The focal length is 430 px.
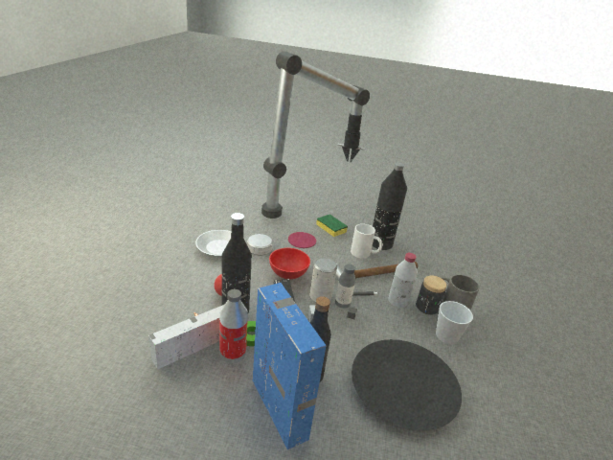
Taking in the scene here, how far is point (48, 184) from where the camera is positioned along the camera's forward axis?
66.31 inches

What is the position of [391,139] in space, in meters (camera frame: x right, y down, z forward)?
(0.512, -0.546, 2.589)

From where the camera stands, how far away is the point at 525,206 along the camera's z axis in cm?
197.3

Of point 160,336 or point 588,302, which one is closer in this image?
point 160,336

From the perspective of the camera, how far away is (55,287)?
119.6 centimetres

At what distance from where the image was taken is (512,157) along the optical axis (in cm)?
253.8

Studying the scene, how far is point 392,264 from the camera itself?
141.9 cm

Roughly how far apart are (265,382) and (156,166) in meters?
1.322

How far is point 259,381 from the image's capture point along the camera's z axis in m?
0.954

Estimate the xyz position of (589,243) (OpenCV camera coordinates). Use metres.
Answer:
(1.143, 0.056, 1.732)

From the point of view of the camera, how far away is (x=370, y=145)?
246.3cm

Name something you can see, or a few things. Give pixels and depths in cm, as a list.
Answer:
- cup (449, 328): 113.0 cm
- bottle (346, 287): 120.5 cm
- bowl (289, 263): 138.9 cm
- box (185, 337): 100.5 cm

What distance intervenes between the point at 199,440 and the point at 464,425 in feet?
1.883

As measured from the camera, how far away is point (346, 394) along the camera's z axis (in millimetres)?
993

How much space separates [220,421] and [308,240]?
751 millimetres

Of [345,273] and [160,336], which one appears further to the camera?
[345,273]

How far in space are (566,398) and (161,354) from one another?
3.214 ft

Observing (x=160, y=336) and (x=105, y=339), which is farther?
(x=105, y=339)
